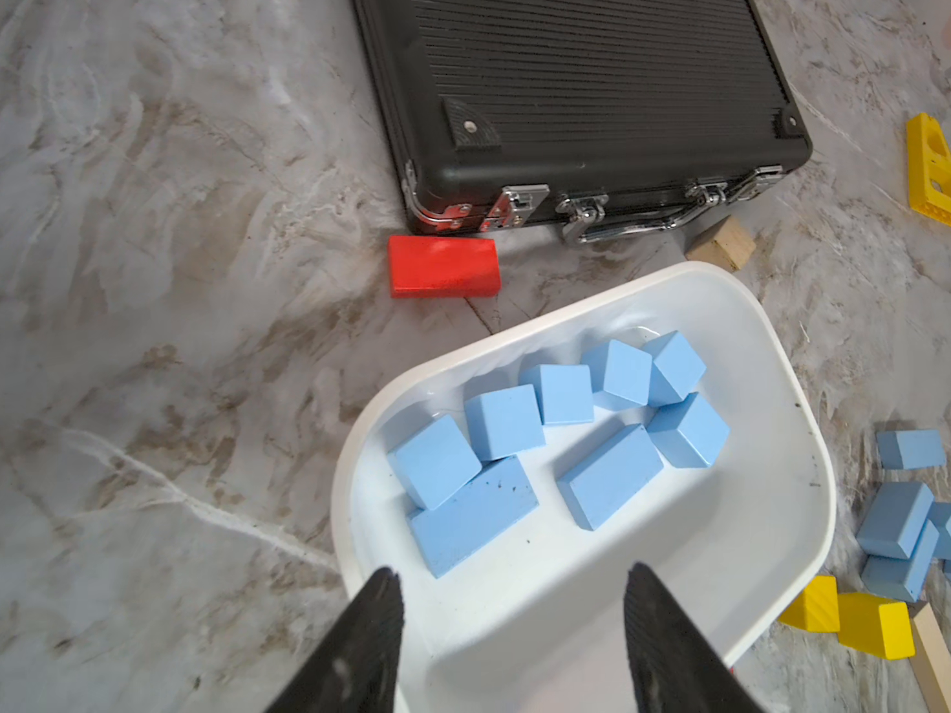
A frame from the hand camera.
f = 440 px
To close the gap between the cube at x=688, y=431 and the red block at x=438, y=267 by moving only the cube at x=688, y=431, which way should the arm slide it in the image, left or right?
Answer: left
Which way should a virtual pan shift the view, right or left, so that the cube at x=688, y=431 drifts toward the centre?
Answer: right
